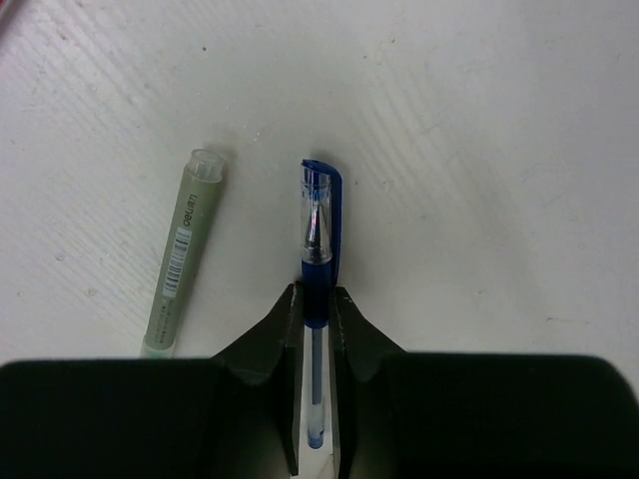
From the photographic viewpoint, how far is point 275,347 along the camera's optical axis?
0.09 meters

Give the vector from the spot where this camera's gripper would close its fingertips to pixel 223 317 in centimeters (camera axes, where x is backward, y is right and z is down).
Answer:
(-0.6, -3.7, 1.1)

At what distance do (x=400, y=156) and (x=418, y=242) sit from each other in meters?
0.03

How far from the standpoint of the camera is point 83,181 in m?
0.12

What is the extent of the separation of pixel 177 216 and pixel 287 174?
37 millimetres

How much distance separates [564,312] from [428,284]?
0.200ft

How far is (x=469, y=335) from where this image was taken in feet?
0.54

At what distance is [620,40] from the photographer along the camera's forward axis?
106mm

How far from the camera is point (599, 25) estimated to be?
0.10 metres

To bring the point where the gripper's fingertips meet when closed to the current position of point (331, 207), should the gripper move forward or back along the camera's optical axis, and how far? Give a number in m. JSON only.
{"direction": "back", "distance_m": 0.021}

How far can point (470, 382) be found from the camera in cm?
3.2

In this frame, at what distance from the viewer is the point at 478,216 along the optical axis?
13.4cm

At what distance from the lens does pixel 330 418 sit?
0.619 feet

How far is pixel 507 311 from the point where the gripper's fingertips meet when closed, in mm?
78

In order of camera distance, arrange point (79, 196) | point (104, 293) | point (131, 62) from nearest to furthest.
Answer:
point (131, 62)
point (79, 196)
point (104, 293)

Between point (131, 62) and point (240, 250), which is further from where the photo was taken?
point (240, 250)

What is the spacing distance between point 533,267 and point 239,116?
0.389 ft

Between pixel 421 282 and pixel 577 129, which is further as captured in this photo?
pixel 421 282

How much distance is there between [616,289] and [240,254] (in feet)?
0.48

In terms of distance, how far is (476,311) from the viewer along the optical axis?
0.16 meters

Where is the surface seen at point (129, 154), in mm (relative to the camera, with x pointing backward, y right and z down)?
(-119, -57, -25)

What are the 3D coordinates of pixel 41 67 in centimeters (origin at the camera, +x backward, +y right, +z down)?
(-10.5, -7.4, -4.6)

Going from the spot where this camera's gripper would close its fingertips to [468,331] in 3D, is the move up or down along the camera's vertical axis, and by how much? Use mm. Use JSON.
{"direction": "down", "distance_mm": 18}

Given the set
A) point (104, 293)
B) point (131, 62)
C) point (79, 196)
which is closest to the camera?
point (131, 62)

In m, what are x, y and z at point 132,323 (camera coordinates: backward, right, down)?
(-0.155, -0.073, 0.034)

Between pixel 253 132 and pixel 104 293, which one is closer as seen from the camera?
pixel 253 132

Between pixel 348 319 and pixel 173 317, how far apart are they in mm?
74
